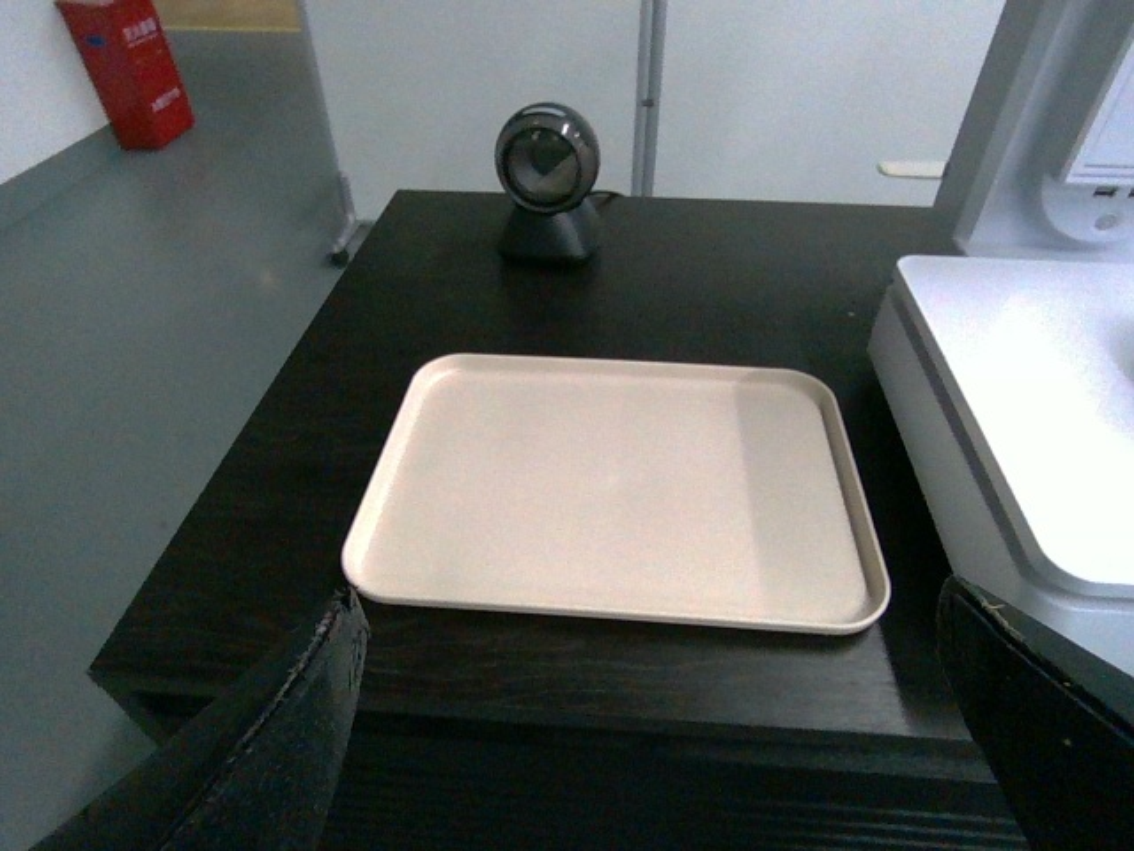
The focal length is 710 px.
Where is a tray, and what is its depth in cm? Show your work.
Position in the image: (553, 486)
Edge pixels: (375, 471), (864, 506)
Span in pixels = sqrt((864 - 375)^2 + (506 - 471)^2) = 490 px
True span ≈ 30.3 cm
Distance = focal length * true span / span in pixels = 710 * 30.3 / 490 = 43.9 cm
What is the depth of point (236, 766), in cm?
6.8
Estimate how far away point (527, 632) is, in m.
0.380
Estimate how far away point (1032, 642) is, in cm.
8.2
